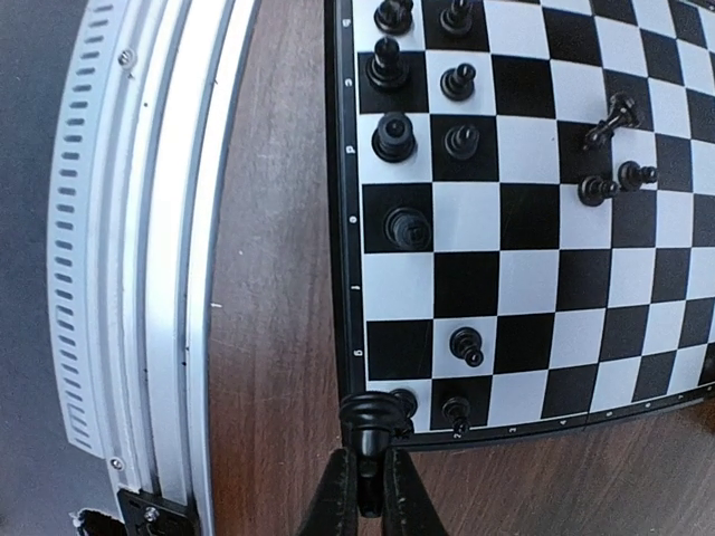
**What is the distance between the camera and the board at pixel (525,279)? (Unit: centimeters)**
17.0

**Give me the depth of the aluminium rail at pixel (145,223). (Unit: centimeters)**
19.0

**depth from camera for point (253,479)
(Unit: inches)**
8.5

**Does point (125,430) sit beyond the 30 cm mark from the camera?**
No

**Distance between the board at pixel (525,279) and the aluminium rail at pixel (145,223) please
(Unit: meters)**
0.203

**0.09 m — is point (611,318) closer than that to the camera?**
No

